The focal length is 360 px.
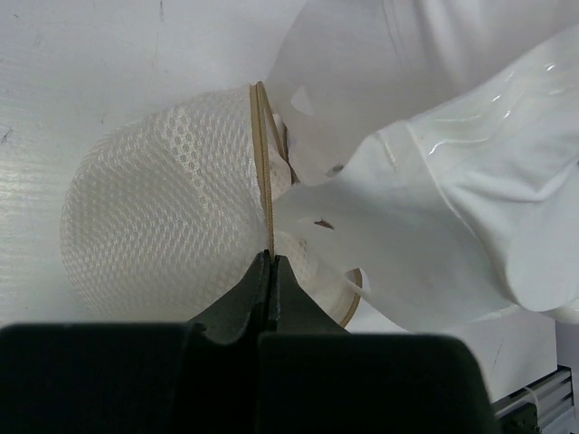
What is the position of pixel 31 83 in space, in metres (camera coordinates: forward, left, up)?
(0.202, 0.148, 0.078)

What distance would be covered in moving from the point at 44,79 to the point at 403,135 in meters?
0.214

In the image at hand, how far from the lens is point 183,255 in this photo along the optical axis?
0.683 ft

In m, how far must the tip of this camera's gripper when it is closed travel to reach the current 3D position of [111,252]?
0.122

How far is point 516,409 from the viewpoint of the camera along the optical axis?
20.69 inches

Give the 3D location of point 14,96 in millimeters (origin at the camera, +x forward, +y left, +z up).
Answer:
(197, 154, 69)

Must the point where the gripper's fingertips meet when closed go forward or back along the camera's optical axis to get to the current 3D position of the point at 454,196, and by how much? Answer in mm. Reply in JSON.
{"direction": "back", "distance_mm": 50}

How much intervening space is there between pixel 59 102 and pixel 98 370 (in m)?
0.230

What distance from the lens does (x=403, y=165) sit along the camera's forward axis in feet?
0.325

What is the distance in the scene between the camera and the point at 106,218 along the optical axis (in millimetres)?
216

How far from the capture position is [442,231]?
112mm

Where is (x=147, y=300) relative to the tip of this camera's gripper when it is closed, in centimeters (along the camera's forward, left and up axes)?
(6.5, 7.9, -3.2)

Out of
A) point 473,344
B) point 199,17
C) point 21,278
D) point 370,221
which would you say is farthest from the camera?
point 473,344

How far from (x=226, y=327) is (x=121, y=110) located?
20.5 cm

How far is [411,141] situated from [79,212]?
0.198m

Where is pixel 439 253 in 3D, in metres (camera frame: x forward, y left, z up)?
(0.122, -0.052, -0.012)

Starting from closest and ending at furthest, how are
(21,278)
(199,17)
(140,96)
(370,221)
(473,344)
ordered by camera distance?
1. (370,221)
2. (21,278)
3. (140,96)
4. (199,17)
5. (473,344)

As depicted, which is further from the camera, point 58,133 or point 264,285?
point 58,133

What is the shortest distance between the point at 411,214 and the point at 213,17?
0.245 m

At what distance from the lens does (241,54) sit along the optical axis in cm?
28.5

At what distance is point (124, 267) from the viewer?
0.704 feet

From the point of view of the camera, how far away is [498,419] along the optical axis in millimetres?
494

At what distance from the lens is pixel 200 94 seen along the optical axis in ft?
0.862

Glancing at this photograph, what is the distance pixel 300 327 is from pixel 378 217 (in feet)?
0.181

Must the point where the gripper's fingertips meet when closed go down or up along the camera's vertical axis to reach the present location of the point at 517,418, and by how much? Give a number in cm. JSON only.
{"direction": "down", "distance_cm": 27.5}

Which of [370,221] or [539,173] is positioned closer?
[539,173]
